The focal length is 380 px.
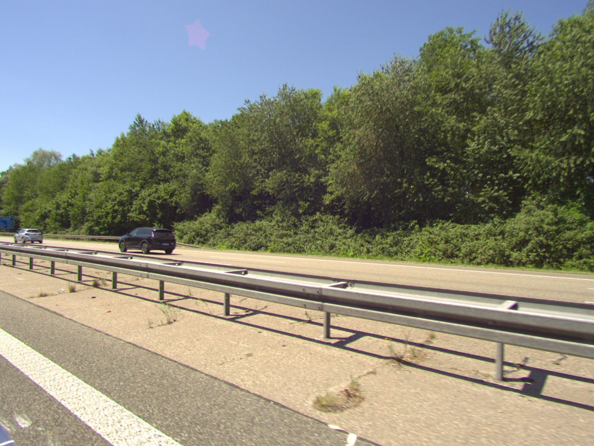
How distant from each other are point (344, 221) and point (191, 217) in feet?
71.9

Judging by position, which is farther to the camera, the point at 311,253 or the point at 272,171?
the point at 272,171

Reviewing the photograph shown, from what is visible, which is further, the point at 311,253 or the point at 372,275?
the point at 311,253

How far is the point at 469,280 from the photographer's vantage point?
13.6 m

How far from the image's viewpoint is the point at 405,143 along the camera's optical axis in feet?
99.3

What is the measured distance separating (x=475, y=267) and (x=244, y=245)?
914 inches

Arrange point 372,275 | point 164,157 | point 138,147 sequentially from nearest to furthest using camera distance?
1. point 372,275
2. point 164,157
3. point 138,147

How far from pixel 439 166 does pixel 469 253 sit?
263 inches

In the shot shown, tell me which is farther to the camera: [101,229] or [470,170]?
[101,229]

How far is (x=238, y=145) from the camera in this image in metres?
43.5

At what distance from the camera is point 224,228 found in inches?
1655

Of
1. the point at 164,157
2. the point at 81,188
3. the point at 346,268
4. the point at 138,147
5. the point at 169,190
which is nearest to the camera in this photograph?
the point at 346,268

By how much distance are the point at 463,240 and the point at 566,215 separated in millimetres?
5794

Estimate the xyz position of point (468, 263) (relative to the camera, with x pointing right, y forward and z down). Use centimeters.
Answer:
(930, 2130, 214)

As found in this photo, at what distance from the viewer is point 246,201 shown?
42.3 m

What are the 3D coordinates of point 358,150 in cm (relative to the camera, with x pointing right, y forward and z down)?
(492, 3103, -563)

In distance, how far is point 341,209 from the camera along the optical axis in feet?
116

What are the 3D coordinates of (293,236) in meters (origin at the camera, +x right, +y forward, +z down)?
(-0.38, 35.31, 1.19)

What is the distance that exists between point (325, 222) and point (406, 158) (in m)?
9.19

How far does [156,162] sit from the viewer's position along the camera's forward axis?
54305 mm

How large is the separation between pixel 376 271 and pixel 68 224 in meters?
67.1

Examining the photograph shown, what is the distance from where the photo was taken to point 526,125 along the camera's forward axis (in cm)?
2626

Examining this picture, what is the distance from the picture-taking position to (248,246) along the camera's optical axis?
3776 centimetres
